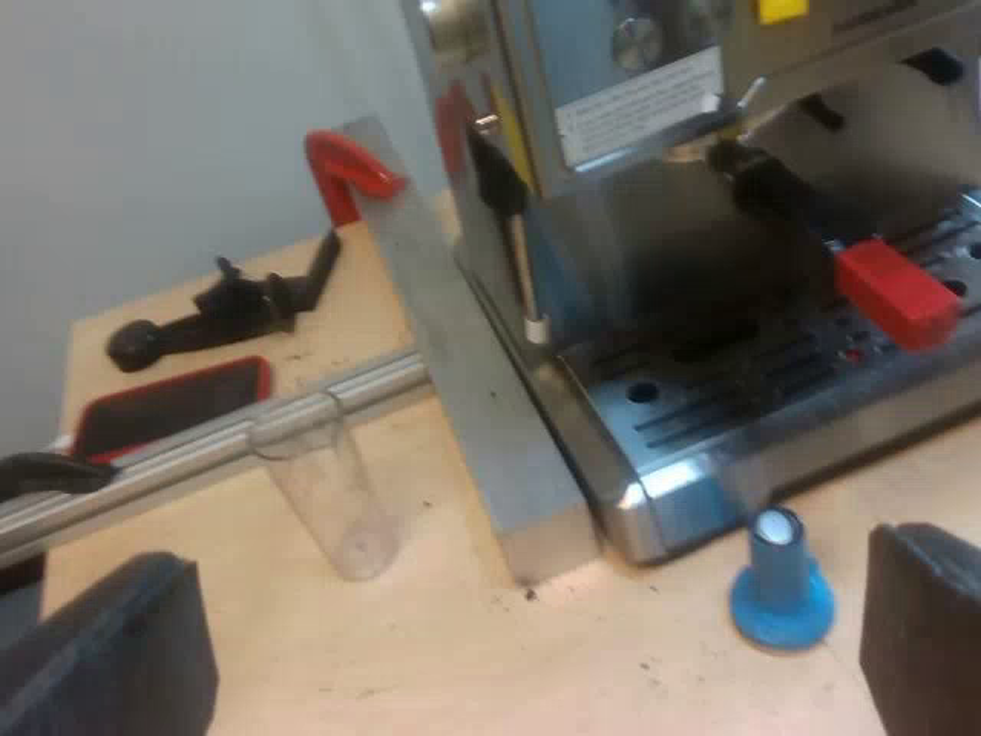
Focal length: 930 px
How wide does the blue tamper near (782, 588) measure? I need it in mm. 44 mm
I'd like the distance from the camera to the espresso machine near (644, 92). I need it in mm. 360 mm
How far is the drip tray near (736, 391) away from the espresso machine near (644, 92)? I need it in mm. 205 mm
